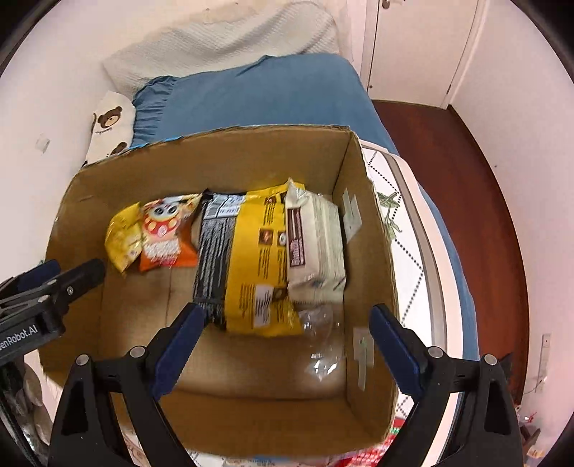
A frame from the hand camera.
* **depth to the cream packet at [316, 241]:** 19.0 cm
* **greater camera distance (the spot at [437, 88], the spot at [397, 377]):** The spot at [437, 88]
* **point-to-point distance the spot at [248, 133]–the cream packet at [316, 241]:** 10.9 cm
